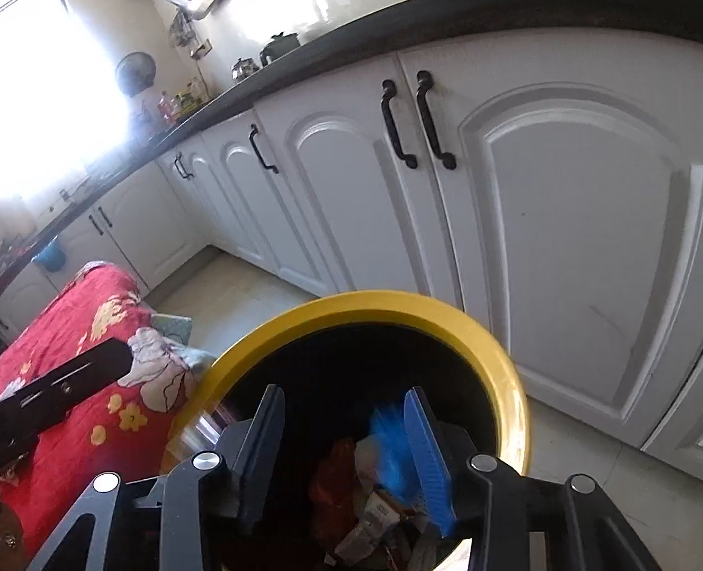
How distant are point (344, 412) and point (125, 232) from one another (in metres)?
1.670

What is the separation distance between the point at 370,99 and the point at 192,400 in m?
0.416

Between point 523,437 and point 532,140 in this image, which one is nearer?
point 523,437

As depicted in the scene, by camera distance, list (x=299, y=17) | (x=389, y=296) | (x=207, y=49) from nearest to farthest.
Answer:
(x=389, y=296) → (x=299, y=17) → (x=207, y=49)

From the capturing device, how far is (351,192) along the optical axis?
597 millimetres

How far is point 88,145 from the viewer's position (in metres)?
1.601

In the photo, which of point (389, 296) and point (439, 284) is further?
point (439, 284)

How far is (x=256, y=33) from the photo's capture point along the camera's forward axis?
1.213 metres

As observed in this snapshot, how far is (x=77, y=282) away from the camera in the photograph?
24.35 inches

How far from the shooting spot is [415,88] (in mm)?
358

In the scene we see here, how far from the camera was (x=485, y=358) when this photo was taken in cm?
21.2

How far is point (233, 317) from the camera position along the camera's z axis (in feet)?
4.274

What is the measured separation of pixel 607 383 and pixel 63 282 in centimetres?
206.3

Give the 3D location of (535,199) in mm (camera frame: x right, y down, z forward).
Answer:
(206, -100, 340)

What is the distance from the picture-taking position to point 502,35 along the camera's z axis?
9.39 inches

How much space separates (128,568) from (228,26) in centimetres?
193.1

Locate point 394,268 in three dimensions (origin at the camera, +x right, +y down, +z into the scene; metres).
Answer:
(0.083, -0.032, 0.656)

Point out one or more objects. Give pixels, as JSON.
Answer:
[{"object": "blue bag", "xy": [394, 447]}]
